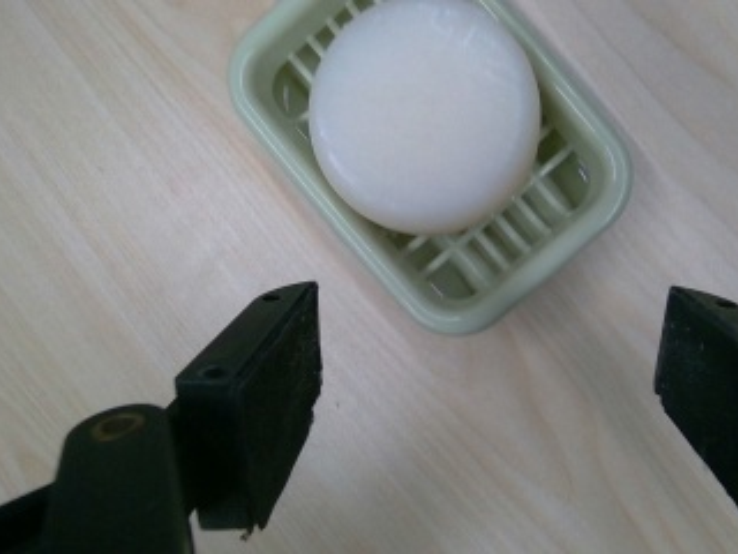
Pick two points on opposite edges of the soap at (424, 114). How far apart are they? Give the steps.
True size: about 6.2 cm
Edge pixels: (315, 148), (535, 81)
Size in the image = sqrt((535 - 315)^2 + (148 - 81)^2) = 230 px
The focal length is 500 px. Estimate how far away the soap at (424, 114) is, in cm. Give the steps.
Depth = focal length * true size / size in the image = 500 * 6.2 / 230 = 13.5 cm
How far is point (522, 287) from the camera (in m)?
0.153
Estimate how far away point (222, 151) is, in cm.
19.1
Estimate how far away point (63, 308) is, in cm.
19.9
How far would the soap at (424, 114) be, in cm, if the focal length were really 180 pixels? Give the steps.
Depth = focal length * true size / size in the image = 180 * 6.2 / 230 = 4.9 cm
